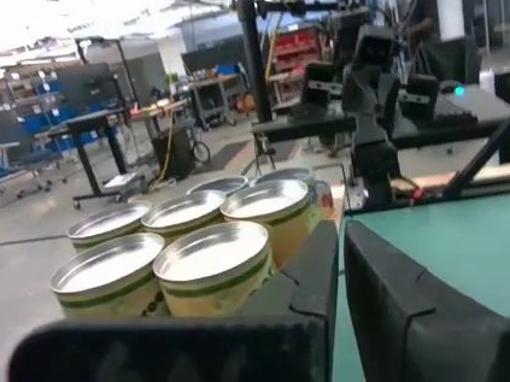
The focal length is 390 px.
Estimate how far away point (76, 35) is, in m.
4.941
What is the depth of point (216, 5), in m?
4.798
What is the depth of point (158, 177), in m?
4.415
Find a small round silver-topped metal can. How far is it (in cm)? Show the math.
Pixel: (115, 223)
Endpoints: (69, 238), (151, 209)
Apparent span = sqrt((151 - 69)**2 + (238 - 209)**2) = 87 px
Real span ~ 6.6 cm
Depth = focal length * real span / apparent span = 390 * 6.6 / 87 = 29.6 cm
